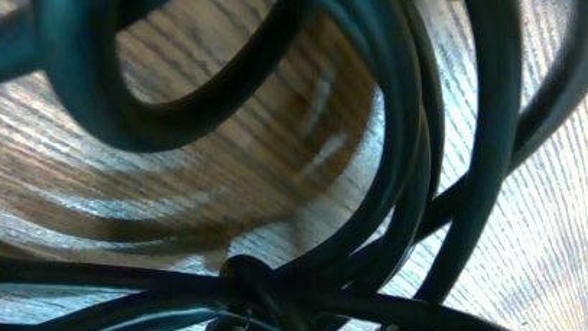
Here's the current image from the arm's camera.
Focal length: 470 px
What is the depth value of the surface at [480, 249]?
0.17 m
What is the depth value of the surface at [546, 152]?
0.14 m
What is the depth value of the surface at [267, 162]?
0.10 m
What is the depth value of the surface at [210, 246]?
0.12 m
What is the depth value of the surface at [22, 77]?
0.07 m
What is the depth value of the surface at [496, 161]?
0.09 m
